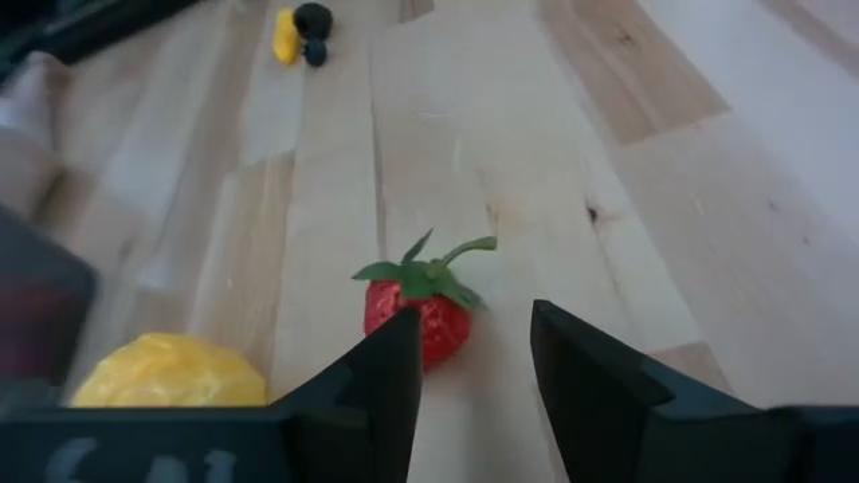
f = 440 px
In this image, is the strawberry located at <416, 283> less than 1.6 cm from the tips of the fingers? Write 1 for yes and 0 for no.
0
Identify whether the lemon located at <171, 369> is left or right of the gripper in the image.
Left.
